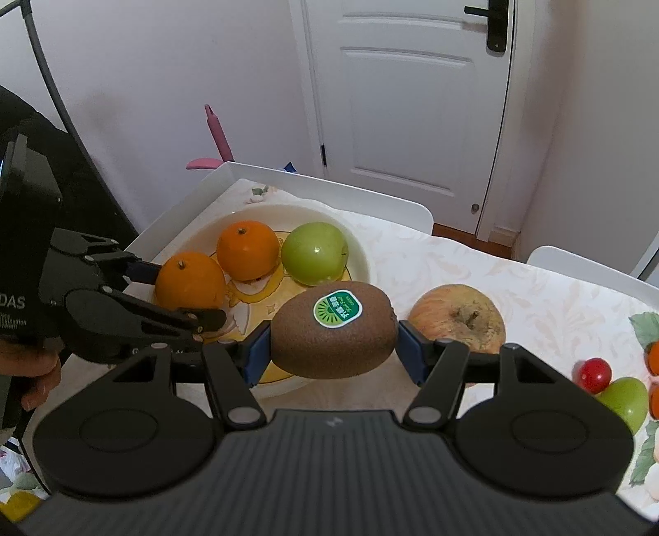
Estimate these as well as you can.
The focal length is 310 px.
Prompt: Depth-wise, the brown kiwi or the white door: which comes first?
Response: The brown kiwi

Prompt: What is the distance between the camera and the russet apple? (Unit: inches)
Response: 6.8 in

Prompt: 1.2 in of clearance, enough for the brown kiwi?
Response: Nope

